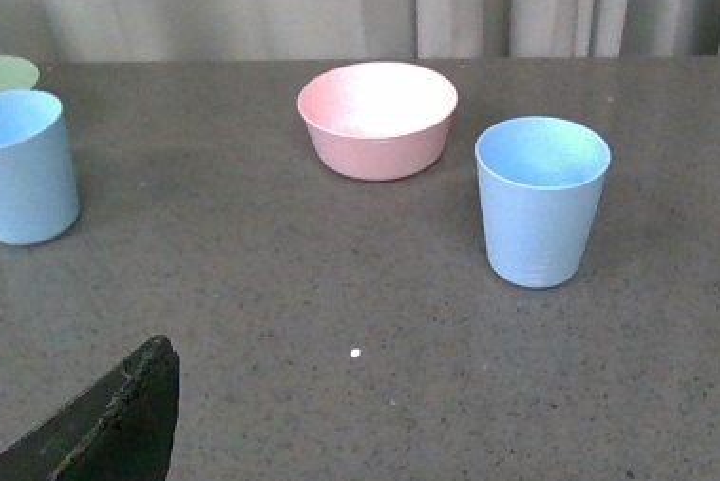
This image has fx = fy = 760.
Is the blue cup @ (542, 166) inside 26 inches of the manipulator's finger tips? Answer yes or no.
Yes
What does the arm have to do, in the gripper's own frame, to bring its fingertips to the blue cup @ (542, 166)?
Right 2.5 inches, down 6.2 inches and forward 13.4 inches
